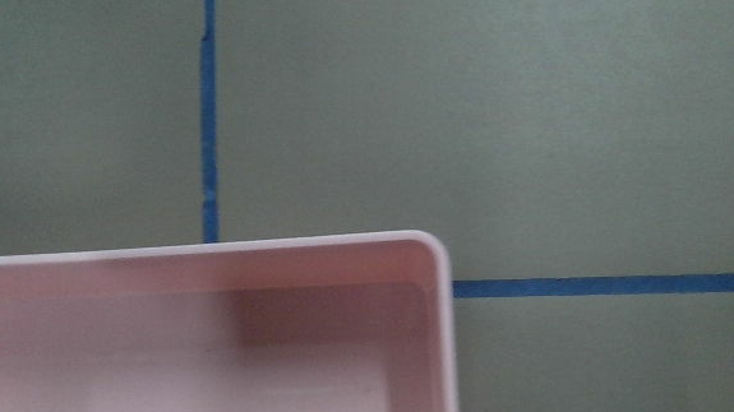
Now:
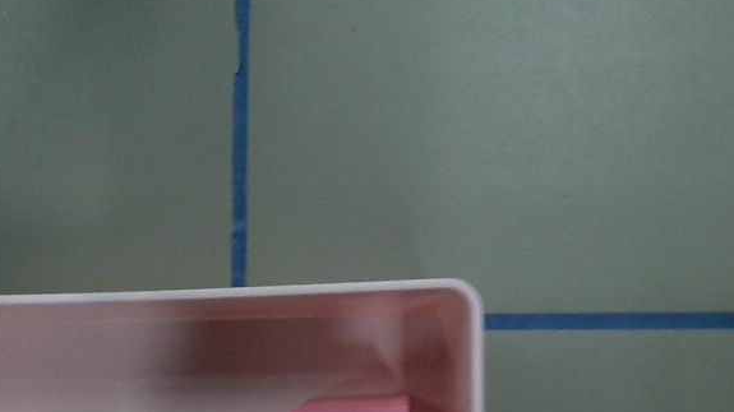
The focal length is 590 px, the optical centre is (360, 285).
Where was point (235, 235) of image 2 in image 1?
[206, 205]
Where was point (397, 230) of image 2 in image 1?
[375, 194]
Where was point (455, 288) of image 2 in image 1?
[420, 240]
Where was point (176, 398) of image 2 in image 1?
[149, 376]
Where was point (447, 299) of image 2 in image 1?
[415, 255]
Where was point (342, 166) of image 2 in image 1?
[316, 129]
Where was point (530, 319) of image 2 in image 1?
[516, 284]
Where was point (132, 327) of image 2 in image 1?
[103, 303]
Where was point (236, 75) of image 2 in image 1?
[205, 39]
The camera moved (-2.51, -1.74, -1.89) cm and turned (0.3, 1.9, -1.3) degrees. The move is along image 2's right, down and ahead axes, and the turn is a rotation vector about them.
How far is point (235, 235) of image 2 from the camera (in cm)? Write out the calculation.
In image 1: (206, 205)
Lens distortion: small
Without the rotation = (206, 205) rotated by (-0.3, -1.9, 1.3) degrees = (187, 204)
Parallax in x = 187 - 235 = -48 px
Pixels from centre = 187 - 360 = -173 px
Depth = (focal length * move right - pixels from centre * move ahead) / parallax = (590 * (-2.51) - (-173) * (-1.89)) / (-48) = (-1480.9 - 326.97) / (-48) = -1807.87 / (-48) = 37.7 cm
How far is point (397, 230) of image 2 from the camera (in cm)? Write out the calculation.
In image 1: (375, 194)
Lens distortion: small
Without the rotation = (375, 194) rotated by (-0.3, -1.9, 1.3) degrees = (357, 197)
Parallax in x = 357 - 397 = -40 px
Pixels from centre = 357 - 360 = -3 px
Depth = (focal length * move right - pixels from centre * move ahead) / parallax = (590 * (-2.51) - (-3) * (-1.89)) / (-40) = (-1480.9 - 5.67) / (-40) = -1486.57 / (-40) = 37.2 cm
